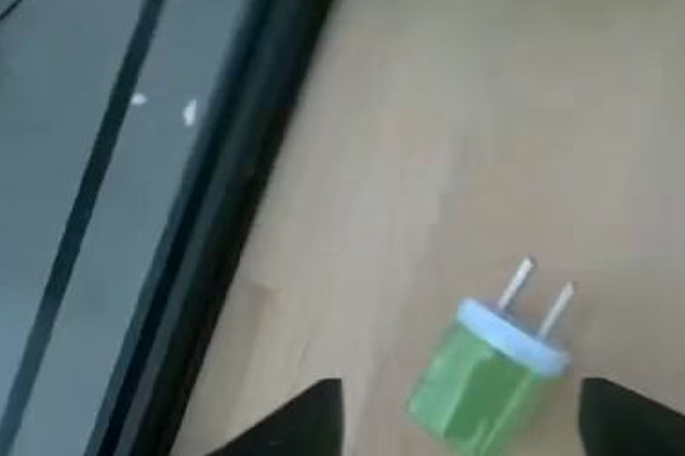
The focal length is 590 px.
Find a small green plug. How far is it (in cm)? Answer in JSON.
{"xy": [482, 384], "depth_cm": 13.8}
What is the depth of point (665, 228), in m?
0.15
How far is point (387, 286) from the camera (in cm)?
18.1
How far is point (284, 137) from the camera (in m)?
0.20
